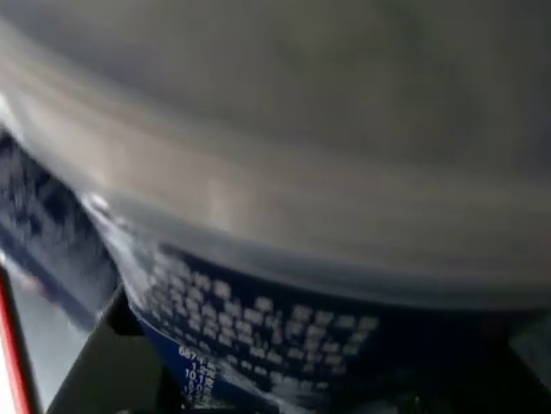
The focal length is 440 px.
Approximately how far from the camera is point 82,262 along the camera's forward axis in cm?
24.0

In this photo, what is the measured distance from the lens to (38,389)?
294 millimetres

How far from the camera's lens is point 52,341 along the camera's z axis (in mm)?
318

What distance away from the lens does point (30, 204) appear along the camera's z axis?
197mm

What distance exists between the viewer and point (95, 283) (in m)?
0.256

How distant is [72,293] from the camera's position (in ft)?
0.820

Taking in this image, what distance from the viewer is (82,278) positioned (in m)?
0.247
